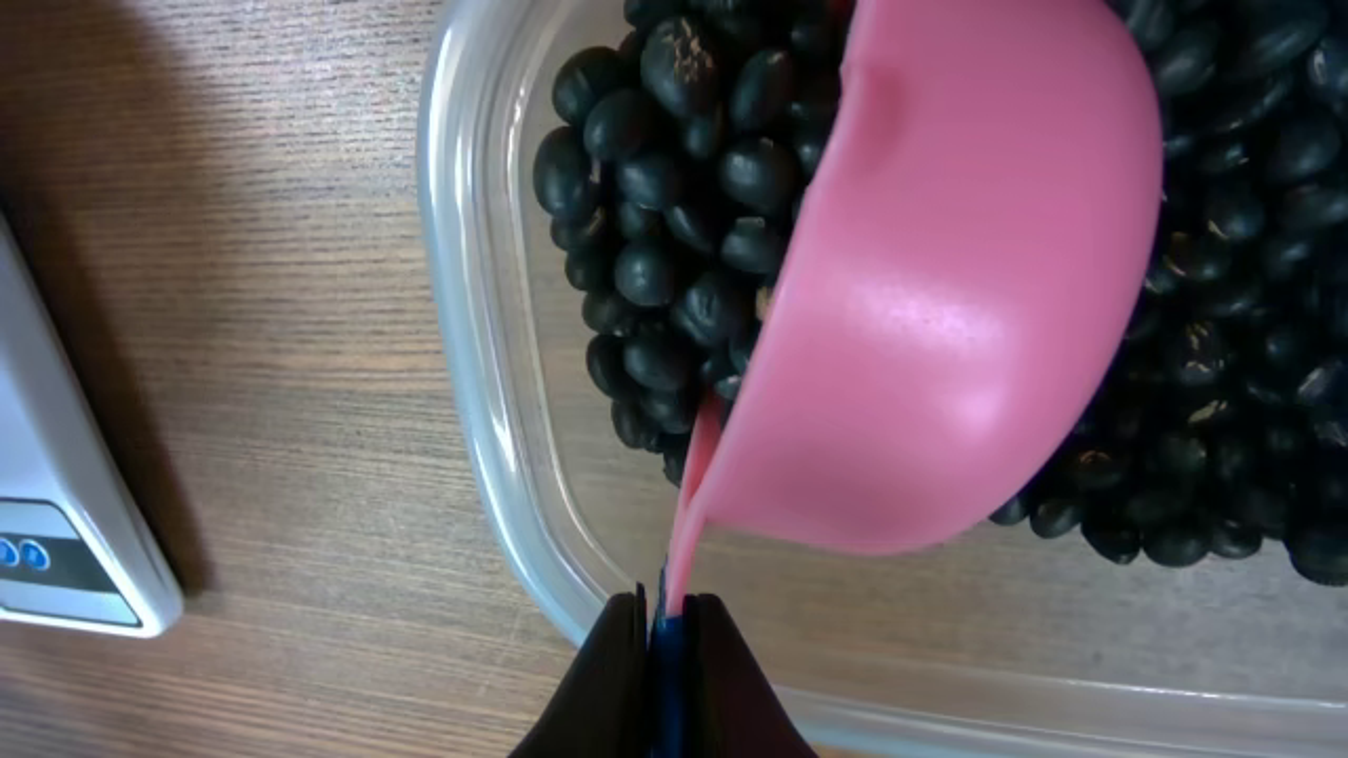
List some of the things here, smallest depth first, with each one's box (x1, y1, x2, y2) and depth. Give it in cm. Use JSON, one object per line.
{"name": "black bean", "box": [727, 48, 796, 133], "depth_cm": 8.4}
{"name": "black bean", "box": [640, 17, 720, 118], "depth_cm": 8.4}
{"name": "black bean", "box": [1150, 21, 1222, 97], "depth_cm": 8.4}
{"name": "black bean", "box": [718, 137, 800, 215], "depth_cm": 8.7}
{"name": "black bean", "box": [583, 88, 659, 162], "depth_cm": 8.9}
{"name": "black bean", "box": [720, 217, 788, 276], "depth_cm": 9.0}
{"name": "black bean", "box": [617, 152, 685, 211], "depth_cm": 9.1}
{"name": "black bean", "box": [1264, 114, 1342, 183], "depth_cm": 9.2}
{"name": "black bean", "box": [670, 270, 752, 347], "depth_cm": 9.3}
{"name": "black bean", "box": [552, 46, 626, 128], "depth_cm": 9.3}
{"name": "black bean", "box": [533, 126, 600, 221], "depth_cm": 9.7}
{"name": "black bean", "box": [623, 335, 693, 392], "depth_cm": 9.9}
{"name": "black bean", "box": [1211, 518, 1264, 560], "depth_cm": 10.6}
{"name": "black bean", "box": [1144, 518, 1211, 568], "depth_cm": 10.7}
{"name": "black bean", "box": [1030, 497, 1087, 539], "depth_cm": 11.6}
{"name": "clear plastic container", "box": [419, 0, 1348, 756], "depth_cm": 17.3}
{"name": "white digital scale", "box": [0, 219, 183, 638], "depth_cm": 21.5}

